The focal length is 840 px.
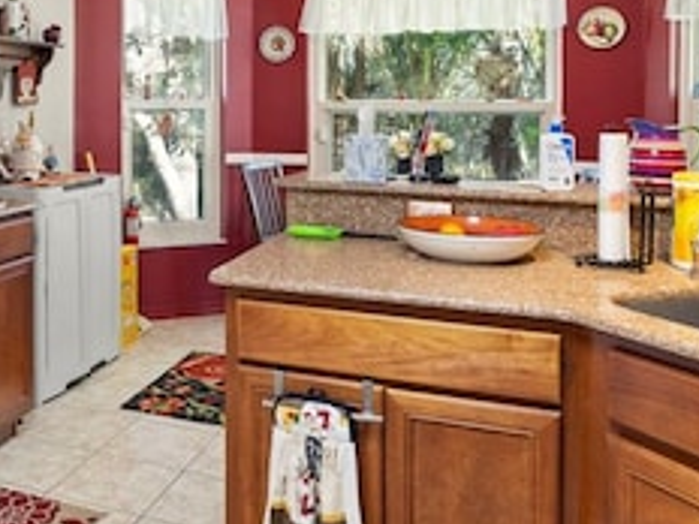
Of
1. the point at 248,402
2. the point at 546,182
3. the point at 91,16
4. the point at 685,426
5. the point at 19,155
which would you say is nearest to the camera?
the point at 685,426

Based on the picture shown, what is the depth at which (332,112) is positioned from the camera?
5.22 metres

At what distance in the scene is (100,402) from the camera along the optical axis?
3.66 m

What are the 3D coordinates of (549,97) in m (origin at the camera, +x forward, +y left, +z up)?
(4.98, -1.06, 0.94)

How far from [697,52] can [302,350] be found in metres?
3.42

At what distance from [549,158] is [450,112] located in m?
2.57

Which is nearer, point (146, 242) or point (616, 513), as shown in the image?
point (616, 513)

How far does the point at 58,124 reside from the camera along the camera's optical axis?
4345 millimetres

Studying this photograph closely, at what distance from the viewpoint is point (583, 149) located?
5014mm

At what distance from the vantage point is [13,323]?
123 inches

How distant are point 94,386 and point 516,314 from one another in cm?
249

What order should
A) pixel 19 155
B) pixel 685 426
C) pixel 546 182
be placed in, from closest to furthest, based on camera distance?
pixel 685 426 → pixel 546 182 → pixel 19 155

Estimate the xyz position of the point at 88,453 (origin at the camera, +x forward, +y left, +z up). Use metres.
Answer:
(3.16, 0.98, -0.71)

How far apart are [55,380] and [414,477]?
2.13 m

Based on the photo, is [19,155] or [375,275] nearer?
[375,275]

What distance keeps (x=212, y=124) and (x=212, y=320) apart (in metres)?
1.18

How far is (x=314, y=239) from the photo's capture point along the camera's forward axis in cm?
254

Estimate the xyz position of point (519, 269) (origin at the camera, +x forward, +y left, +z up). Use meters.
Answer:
(2.23, -0.38, 0.00)

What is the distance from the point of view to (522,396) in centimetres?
190

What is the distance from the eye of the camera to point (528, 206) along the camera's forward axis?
8.24 ft

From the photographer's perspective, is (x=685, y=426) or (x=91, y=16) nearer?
(x=685, y=426)

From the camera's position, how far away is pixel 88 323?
3.84 m

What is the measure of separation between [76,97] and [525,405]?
338 centimetres
